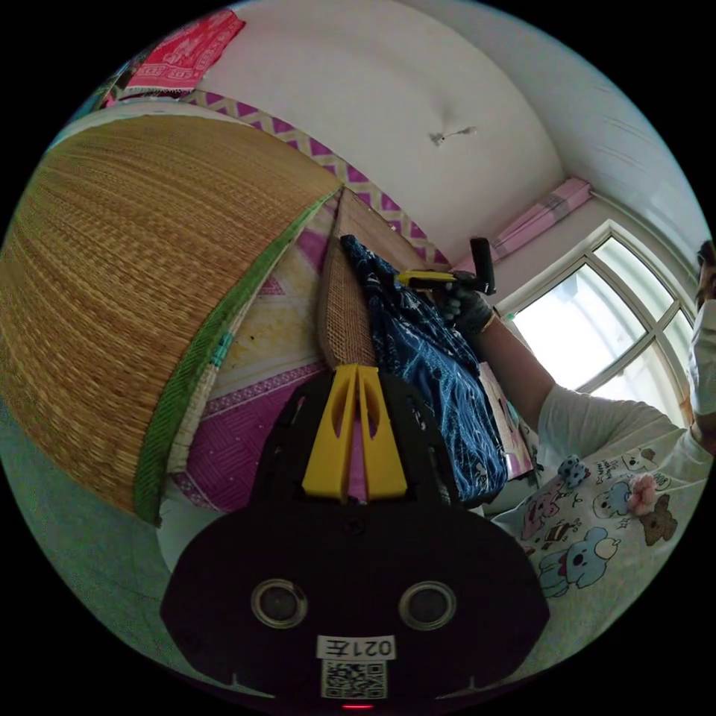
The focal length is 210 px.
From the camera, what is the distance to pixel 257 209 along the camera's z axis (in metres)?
0.247

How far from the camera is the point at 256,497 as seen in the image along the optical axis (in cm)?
5.5

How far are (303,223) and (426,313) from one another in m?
0.382

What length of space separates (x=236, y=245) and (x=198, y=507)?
0.776ft

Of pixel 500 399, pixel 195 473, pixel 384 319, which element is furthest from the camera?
pixel 500 399

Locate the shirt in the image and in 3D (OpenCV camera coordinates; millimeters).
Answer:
[440,373], at (151, 19, 388)

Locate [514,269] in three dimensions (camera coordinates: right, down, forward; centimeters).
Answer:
(145.9, -89.5, 156.8)

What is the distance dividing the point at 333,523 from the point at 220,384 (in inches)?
5.15

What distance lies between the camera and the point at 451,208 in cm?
160.8

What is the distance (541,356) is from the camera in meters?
1.342

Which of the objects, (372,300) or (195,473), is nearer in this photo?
(195,473)

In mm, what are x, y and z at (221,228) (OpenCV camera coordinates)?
(-157, -151, 174)

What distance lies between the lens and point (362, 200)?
152.5cm

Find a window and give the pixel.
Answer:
[596,320]

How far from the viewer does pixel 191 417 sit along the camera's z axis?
0.093 m

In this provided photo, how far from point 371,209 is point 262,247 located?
177.4cm

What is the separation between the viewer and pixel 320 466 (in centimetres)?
6.7

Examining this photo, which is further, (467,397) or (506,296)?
(506,296)

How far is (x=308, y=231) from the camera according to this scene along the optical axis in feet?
1.230
